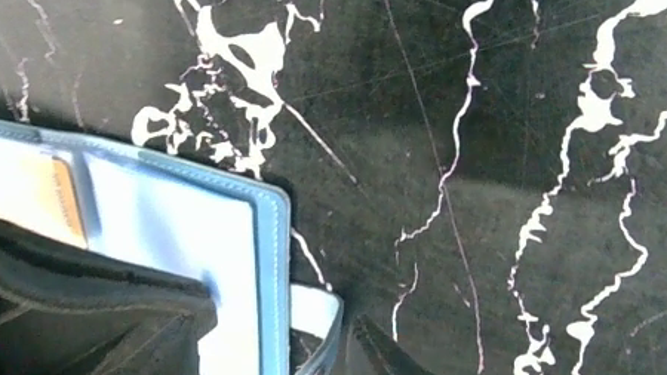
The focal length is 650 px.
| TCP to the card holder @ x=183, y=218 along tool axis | 6.8 centimetres |
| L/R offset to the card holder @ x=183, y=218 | left by 3.0 centimetres |
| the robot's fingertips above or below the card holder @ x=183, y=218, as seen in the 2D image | below |
